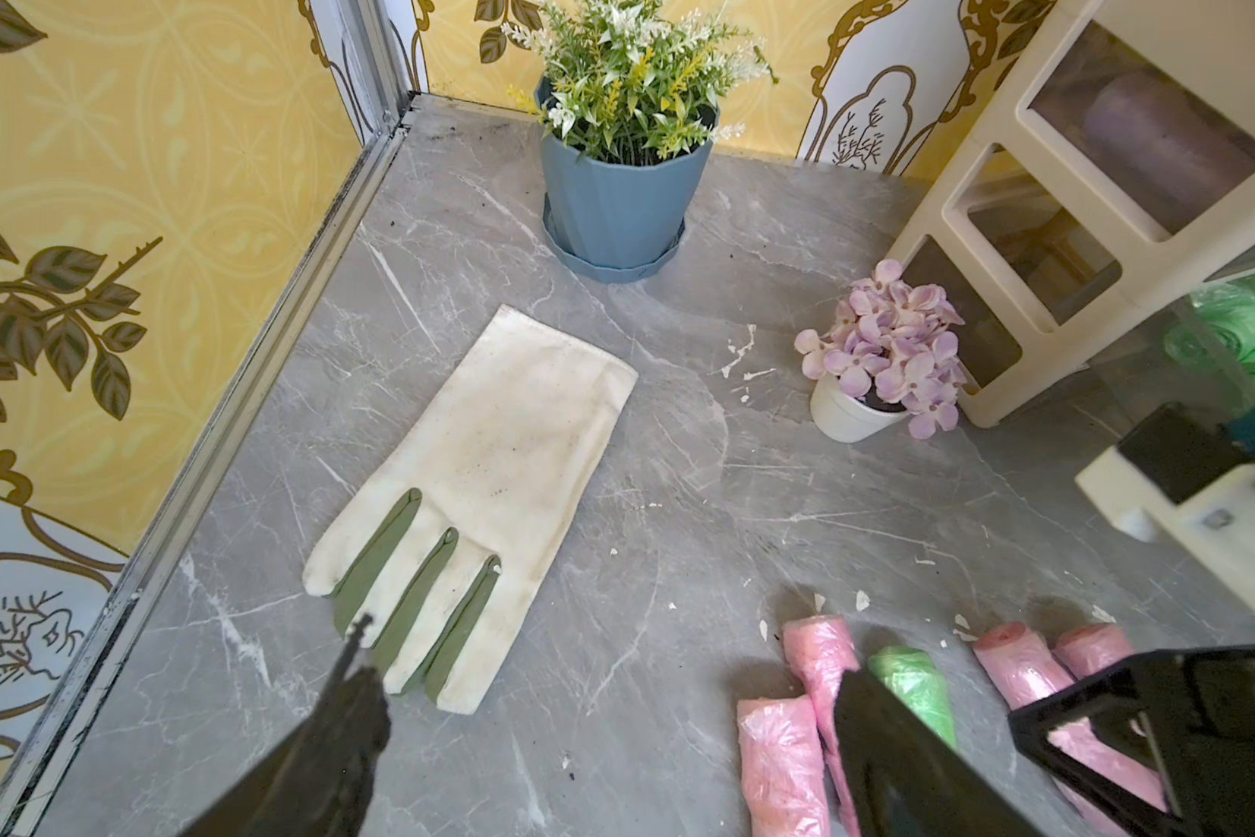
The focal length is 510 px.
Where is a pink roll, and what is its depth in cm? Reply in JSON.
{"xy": [784, 791], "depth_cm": 26.3}
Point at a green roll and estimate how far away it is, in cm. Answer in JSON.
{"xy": [906, 671], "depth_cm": 29.3}
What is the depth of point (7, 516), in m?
0.290
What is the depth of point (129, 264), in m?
0.335
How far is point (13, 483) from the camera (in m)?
0.290
